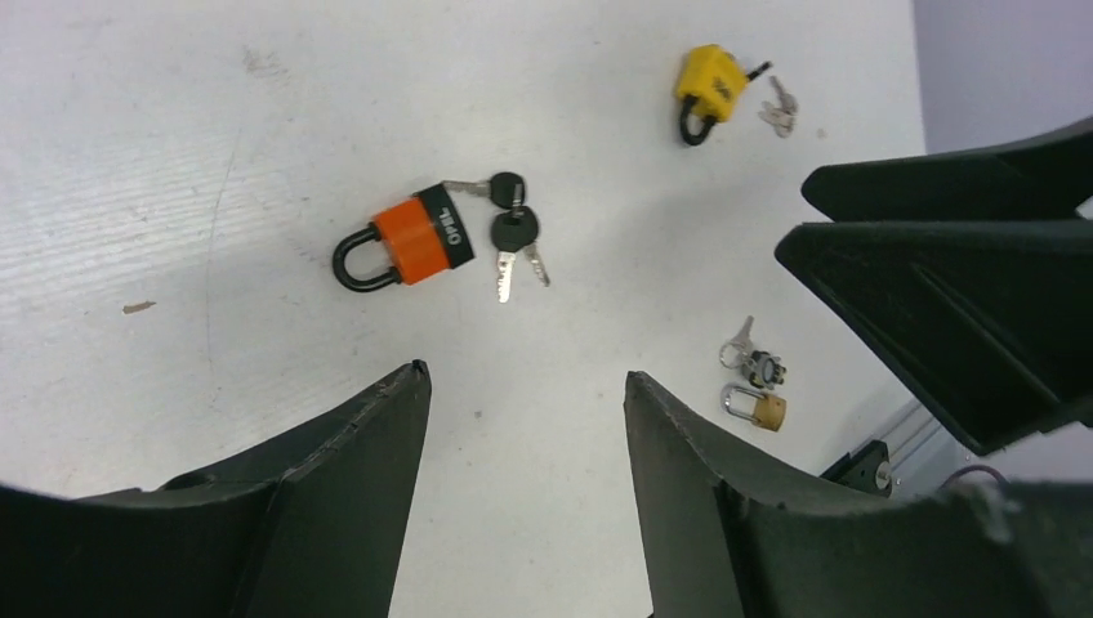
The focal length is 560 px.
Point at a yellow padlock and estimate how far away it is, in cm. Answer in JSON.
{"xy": [715, 80], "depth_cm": 39.4}
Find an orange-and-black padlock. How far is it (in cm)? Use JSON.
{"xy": [419, 228], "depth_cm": 29.7}
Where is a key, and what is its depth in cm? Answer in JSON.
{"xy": [513, 231], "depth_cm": 34.4}
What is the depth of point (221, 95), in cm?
26.5
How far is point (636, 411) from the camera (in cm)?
12.9
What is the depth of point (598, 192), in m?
0.382
